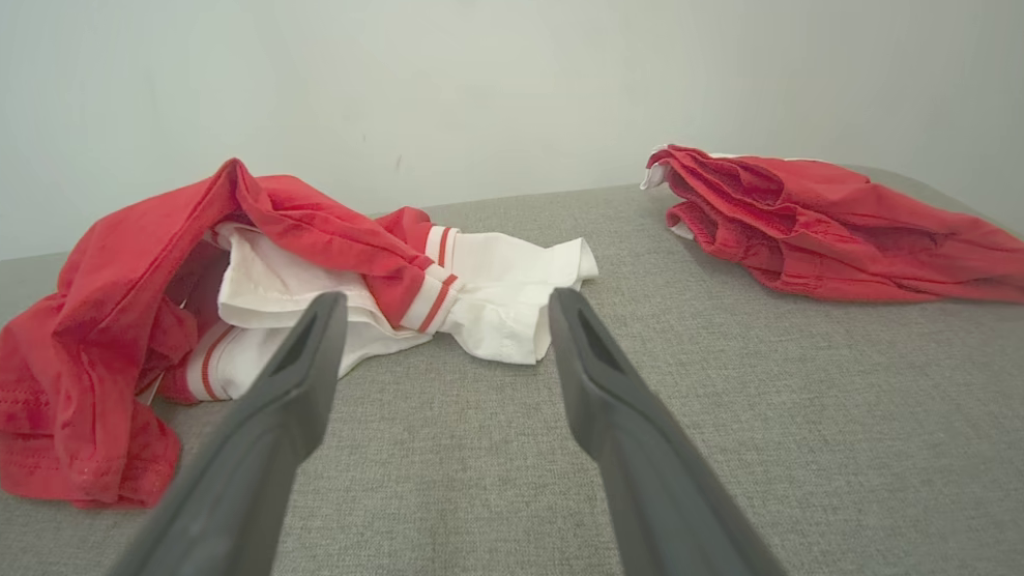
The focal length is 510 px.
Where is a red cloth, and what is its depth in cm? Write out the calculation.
Position in the image: (835, 238)
Edges: (838, 300), (862, 175)
Apparent size = √((862 - 838)² + (300 - 175)²) = 127 px
Real size ≈ 6.5 cm
Depth = focal length · real size / apparent size = 510 · 6.5 / 127 = 26.1 cm
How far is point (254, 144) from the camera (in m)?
0.60
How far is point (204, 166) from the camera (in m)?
0.62
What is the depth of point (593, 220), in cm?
38.2
